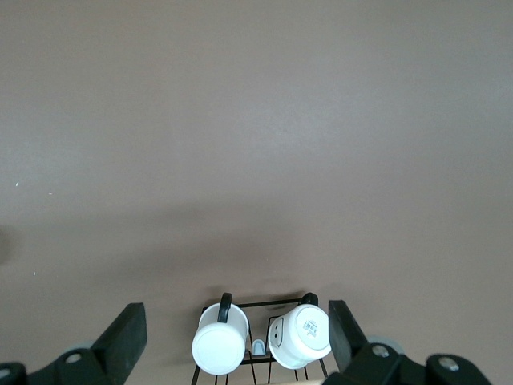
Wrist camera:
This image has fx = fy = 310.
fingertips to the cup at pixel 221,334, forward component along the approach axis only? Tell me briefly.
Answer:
32.0 cm or so.
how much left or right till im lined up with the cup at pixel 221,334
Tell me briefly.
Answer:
From here, 4.7 cm to the left.
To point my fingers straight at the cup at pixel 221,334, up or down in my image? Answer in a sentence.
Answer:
Camera frame says down.
